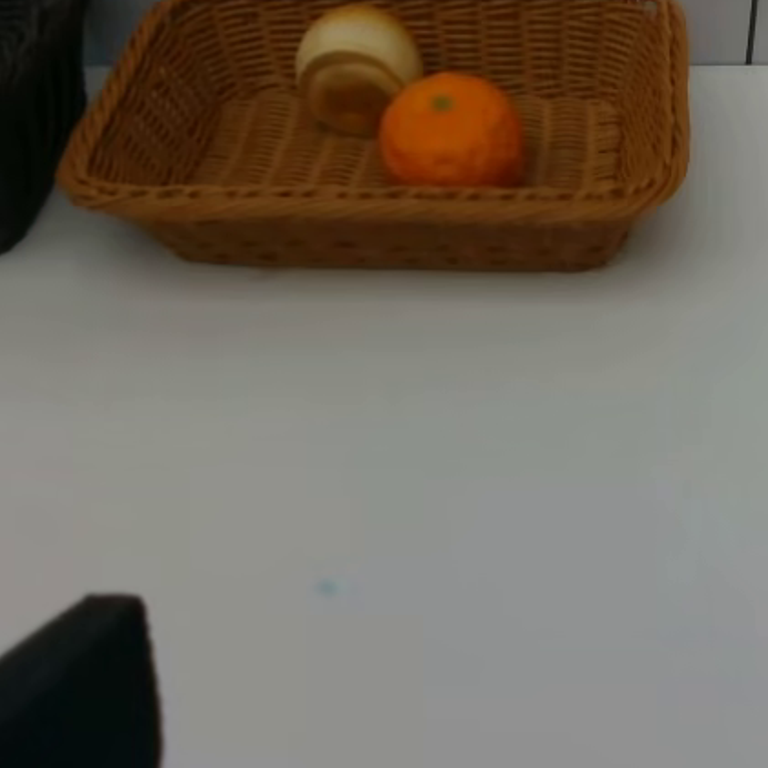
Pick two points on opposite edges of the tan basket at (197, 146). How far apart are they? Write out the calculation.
Physical size ≈ 29.2 cm
Edges: (77, 128), (688, 125)
Size in the image = √((688 − 77)² + (128 − 125)²) = 611 px
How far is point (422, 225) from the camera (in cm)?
50.1
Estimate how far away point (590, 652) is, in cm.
40.1
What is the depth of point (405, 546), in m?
0.437
